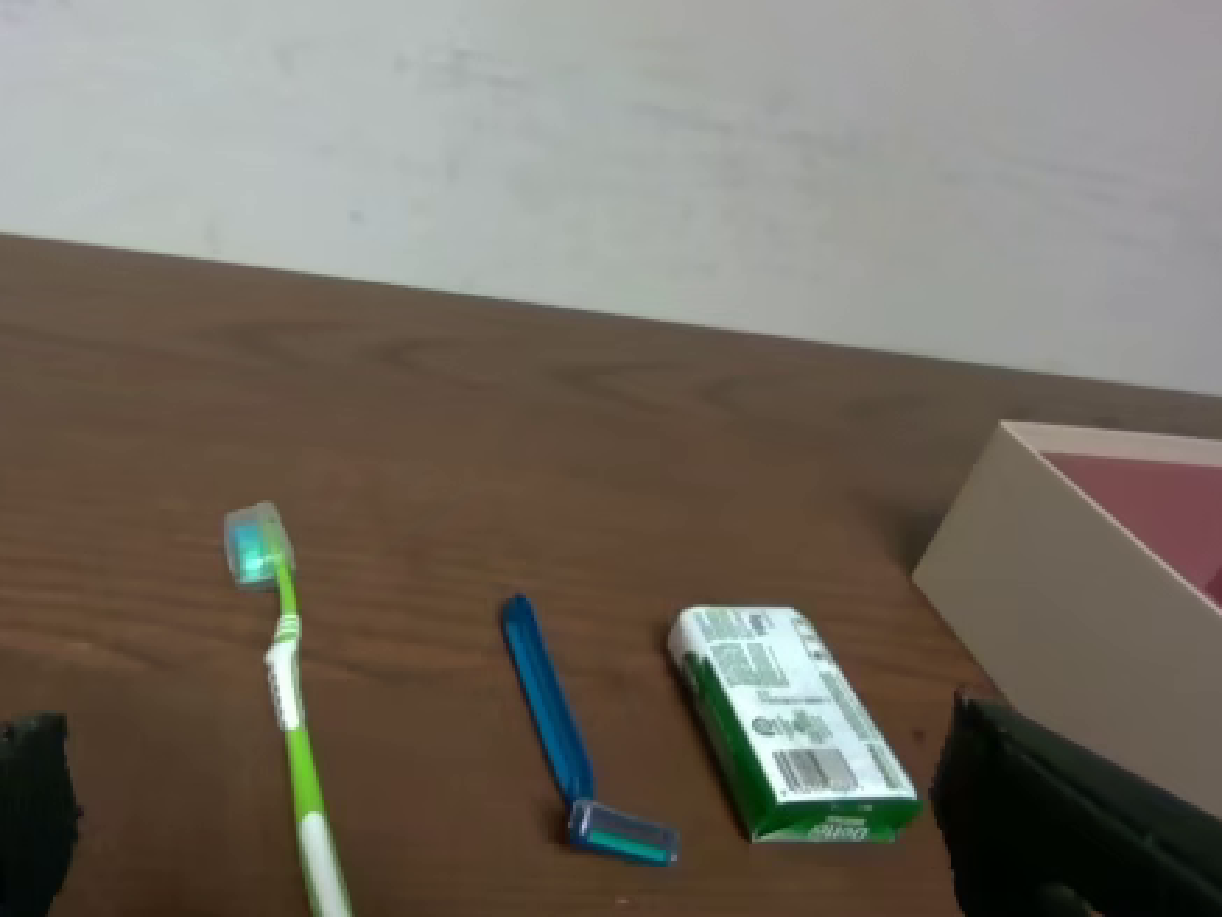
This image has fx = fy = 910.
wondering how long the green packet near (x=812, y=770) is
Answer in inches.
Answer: close to 3.4in
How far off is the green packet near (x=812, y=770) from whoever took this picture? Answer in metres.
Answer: It's 0.288m away.
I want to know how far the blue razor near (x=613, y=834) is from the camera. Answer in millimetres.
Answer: Close to 273mm.
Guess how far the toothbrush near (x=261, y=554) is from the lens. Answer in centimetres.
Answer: 34.5cm or so.
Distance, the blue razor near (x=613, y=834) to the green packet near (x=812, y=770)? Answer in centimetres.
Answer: ~6.9cm
